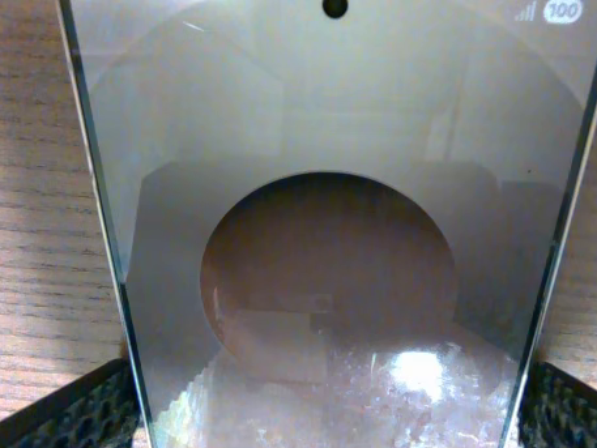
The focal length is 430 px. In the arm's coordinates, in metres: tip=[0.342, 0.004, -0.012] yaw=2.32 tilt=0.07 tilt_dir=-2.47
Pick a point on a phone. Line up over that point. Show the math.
Phone: at (329, 196)
Where the gripper would land: (328, 385)
Offset right in the picture ≈ 0.000 m
Offset up in the picture ≈ 0.046 m
Picture right, in the arm's axes = (cos(yaw), sin(yaw)) = (cos(2.32), sin(2.32)) = (-0.681, 0.732)
Picture up, in the arm's axes = (-sin(yaw), cos(yaw)) = (-0.732, -0.681)
Move = offset right × picture right + offset up × picture up = 0.000 × (-0.681, 0.732) + 0.046 × (-0.732, -0.681) = (-0.034, -0.031) m
Goal = tip + move = (0.342, 0.004) + (-0.034, -0.031) = (0.308, -0.027) m
Distance to move = √((-0.034)² + (-0.031)²) = 0.046 m
Already lined up (within 0.02 m)? 0.046 ≥ 0.02, so no
